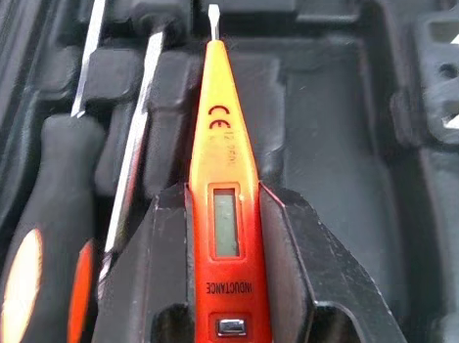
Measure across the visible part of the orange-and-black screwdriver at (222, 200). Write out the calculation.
Actual size ≈ 1.5 cm
Opposite edges: (192, 202), (258, 198)
Size in the image = √((258 − 192)² + (202 − 198)²) = 66 px
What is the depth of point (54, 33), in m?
0.133
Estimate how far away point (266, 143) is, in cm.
11.2
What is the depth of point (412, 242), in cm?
10.7
